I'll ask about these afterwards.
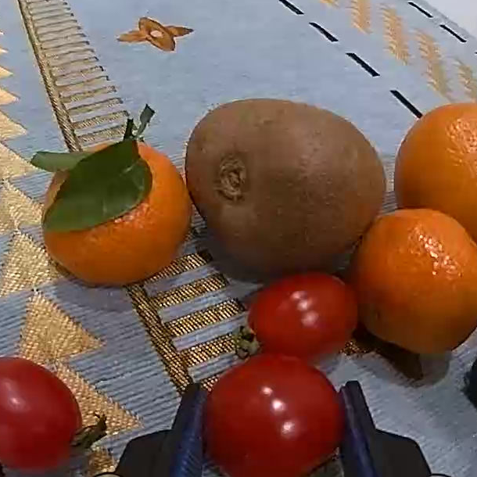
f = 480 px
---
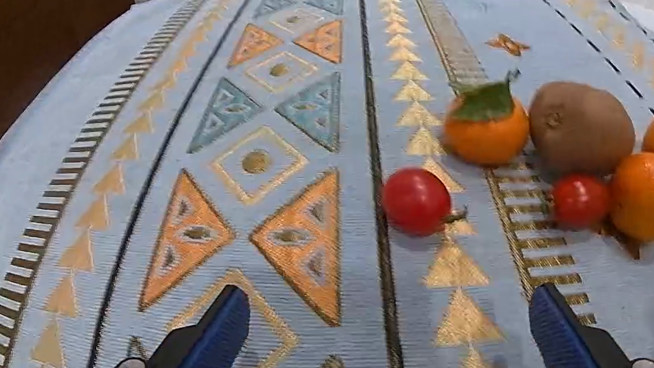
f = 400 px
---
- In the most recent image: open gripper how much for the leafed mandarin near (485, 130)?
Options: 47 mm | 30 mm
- 47 mm
